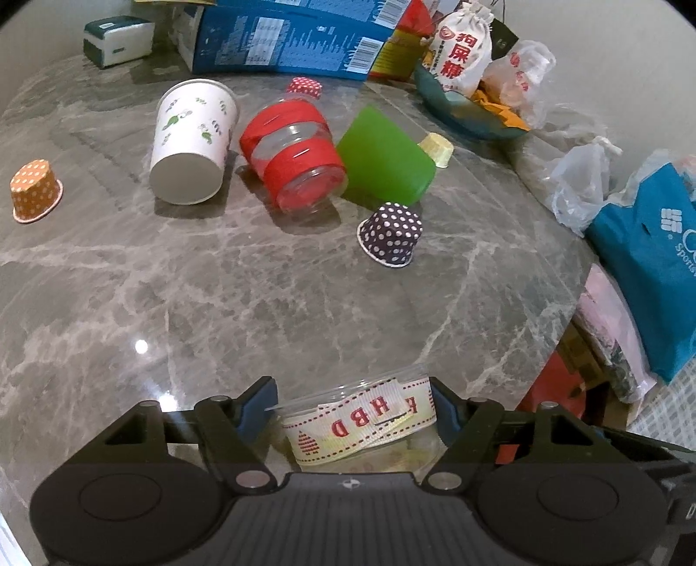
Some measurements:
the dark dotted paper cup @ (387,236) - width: 1.8 in
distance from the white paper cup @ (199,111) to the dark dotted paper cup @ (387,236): 6.5 in
